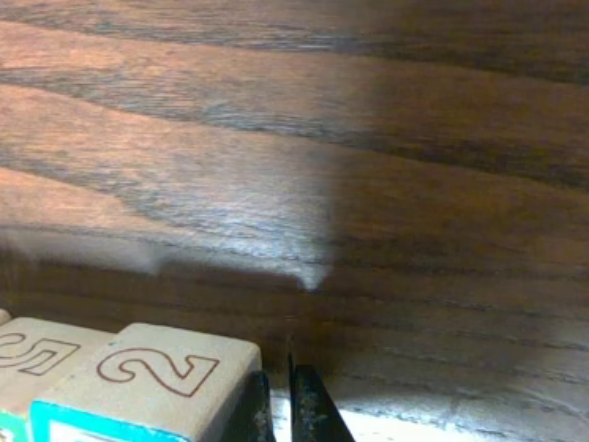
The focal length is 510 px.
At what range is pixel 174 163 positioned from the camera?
96 mm

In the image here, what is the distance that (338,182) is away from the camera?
0.09 m

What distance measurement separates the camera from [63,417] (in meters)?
0.08

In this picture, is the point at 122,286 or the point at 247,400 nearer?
the point at 247,400

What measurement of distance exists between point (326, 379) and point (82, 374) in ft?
0.14

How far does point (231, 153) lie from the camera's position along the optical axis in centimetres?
9.3

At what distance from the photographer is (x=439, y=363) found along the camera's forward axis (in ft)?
0.30

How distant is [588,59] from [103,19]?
0.264ft

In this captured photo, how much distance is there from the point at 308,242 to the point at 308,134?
0.063 ft

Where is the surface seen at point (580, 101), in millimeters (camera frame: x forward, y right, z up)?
(77, 42, 17)

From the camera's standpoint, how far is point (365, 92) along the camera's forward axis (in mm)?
84

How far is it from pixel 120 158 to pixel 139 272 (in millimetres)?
23

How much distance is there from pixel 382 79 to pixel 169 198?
0.04 m

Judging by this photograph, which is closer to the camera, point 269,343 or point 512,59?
point 512,59

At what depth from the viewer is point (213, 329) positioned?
4.02 inches

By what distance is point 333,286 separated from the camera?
9.3 centimetres

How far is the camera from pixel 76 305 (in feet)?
0.36

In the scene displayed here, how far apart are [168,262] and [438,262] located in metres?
0.05

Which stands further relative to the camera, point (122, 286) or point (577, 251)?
point (122, 286)

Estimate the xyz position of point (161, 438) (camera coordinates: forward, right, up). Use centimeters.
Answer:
(7.4, -2.0, -3.2)

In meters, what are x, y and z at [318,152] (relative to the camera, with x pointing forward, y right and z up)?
(0.088, 0.004, 0.012)
